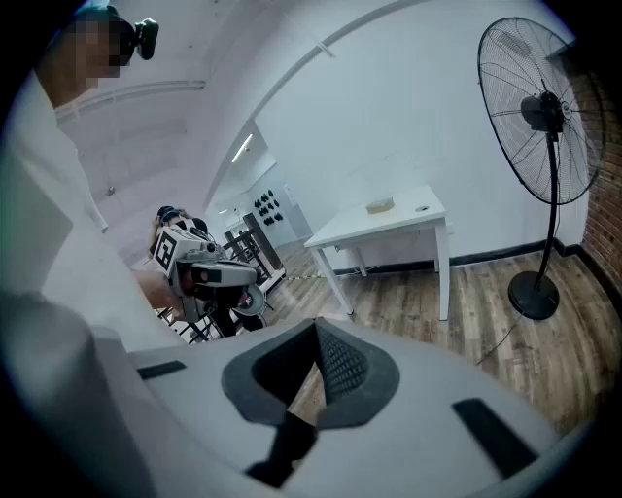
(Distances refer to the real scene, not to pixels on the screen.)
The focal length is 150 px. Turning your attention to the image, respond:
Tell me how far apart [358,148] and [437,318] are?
4.691ft

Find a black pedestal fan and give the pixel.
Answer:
(539, 113)

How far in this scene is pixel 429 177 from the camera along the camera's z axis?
2.762ft

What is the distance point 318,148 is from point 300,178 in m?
0.359

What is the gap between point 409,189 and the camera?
96.4 cm

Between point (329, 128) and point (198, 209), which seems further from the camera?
point (198, 209)

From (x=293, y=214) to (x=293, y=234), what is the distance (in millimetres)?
714

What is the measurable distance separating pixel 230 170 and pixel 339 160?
399.8 centimetres

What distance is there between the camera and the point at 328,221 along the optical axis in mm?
1544

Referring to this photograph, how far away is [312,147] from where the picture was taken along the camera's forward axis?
1.178 metres

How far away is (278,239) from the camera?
5135mm

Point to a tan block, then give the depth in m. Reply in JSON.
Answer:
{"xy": [380, 206], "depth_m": 0.795}

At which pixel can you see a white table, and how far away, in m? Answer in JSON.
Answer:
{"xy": [409, 225], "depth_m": 0.596}

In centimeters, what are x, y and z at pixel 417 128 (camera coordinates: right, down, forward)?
(71.5, -81.6, 70.6)

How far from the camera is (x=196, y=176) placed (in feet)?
7.987

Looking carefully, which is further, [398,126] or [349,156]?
[349,156]

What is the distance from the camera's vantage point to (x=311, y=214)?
160.1cm

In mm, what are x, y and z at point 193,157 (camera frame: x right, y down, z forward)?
(-2308, -1775, 2114)

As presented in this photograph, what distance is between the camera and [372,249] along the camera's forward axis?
1.518m

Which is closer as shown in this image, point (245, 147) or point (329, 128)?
point (329, 128)
